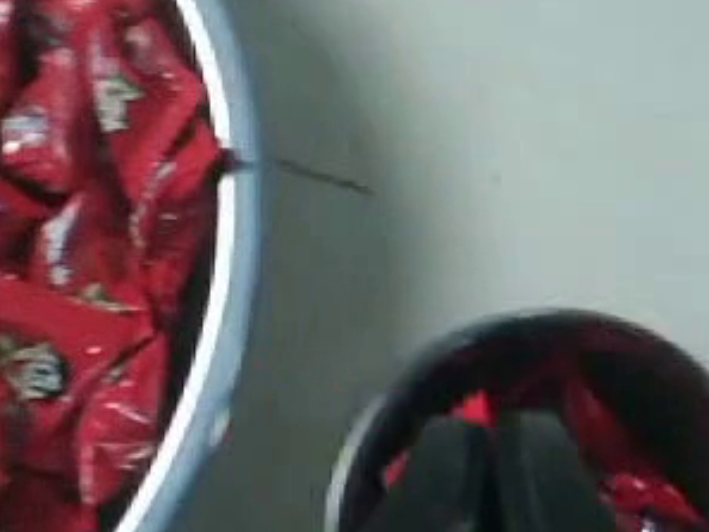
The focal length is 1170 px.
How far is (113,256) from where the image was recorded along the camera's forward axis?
9.73 inches

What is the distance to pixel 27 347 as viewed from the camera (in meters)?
0.24

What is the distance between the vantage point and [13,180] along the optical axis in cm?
25.0

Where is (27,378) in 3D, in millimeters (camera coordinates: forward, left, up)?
(243, 63, -21)

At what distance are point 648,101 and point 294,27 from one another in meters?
0.08

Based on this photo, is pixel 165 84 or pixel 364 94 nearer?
pixel 165 84

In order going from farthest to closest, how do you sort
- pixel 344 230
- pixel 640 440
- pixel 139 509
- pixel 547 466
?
1. pixel 344 230
2. pixel 139 509
3. pixel 640 440
4. pixel 547 466

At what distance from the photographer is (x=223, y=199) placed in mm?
228

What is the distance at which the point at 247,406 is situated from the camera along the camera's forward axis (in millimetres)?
257

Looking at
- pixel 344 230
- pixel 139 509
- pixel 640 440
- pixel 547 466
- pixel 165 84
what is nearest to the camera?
pixel 547 466

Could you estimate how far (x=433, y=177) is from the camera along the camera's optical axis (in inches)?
10.34

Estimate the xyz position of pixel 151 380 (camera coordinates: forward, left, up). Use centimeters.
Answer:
(23.2, 3.8, -2.1)

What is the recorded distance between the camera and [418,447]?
0.11 m

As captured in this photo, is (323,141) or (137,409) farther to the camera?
(323,141)

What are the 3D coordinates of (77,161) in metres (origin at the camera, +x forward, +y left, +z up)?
(0.247, 0.055, 0.022)

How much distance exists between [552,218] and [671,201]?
2.7 centimetres

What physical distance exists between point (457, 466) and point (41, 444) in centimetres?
15.6

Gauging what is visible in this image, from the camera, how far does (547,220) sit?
25.8 centimetres

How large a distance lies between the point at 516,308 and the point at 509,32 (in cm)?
6.5

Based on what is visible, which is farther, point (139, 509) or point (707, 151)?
point (707, 151)

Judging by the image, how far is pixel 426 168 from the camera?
10.36 inches

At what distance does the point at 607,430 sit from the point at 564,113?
0.339 feet

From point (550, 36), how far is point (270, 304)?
0.288ft
